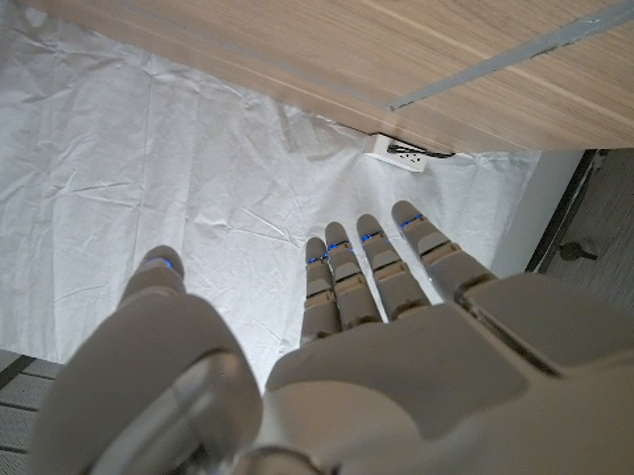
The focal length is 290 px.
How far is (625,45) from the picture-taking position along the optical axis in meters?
0.218

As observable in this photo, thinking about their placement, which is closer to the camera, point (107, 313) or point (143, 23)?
point (143, 23)

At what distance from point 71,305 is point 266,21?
83.5cm

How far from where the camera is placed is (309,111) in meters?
0.745

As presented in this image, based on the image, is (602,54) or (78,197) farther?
(78,197)

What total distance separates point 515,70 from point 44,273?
1022 mm

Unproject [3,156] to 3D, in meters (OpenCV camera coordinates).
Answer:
(-0.748, -0.178, 0.637)

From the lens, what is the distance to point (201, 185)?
727 millimetres

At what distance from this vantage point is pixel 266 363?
2.769ft

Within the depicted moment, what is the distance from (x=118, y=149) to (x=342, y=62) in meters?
0.599

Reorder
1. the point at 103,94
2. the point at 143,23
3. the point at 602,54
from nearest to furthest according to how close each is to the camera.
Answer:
the point at 602,54 → the point at 143,23 → the point at 103,94

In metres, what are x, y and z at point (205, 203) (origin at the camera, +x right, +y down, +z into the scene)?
(-0.290, -0.079, 0.735)

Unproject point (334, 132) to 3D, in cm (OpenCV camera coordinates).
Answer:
(4.1, -24.5, 76.8)

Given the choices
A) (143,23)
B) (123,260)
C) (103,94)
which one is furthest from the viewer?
(123,260)

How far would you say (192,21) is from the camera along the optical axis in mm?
405

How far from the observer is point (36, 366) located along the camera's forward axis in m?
1.522

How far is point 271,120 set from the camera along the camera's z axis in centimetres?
73.4

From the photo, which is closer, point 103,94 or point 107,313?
point 103,94

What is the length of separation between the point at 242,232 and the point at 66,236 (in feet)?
1.478

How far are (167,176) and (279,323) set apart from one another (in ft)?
1.563

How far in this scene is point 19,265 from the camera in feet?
2.309

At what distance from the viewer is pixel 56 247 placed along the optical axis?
2.285ft

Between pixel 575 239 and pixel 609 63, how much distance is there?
1.804m
